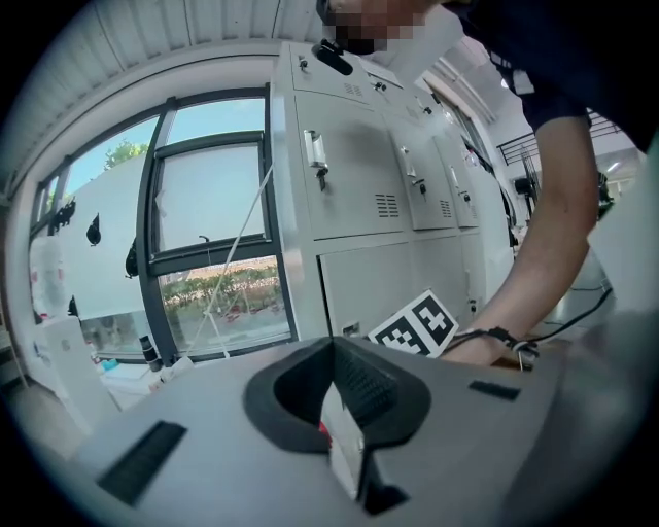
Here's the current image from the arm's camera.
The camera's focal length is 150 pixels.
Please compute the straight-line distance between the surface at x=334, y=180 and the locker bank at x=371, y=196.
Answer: 3.6 in
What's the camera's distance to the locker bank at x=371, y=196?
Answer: 13.1 in
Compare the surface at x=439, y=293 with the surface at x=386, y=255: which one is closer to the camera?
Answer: The surface at x=386, y=255
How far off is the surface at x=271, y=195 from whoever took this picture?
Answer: 31.9 in
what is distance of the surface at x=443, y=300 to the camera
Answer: 16.6 in
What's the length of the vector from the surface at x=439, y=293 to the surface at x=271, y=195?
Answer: 35.8 in
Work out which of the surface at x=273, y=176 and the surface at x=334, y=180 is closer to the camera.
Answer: The surface at x=334, y=180
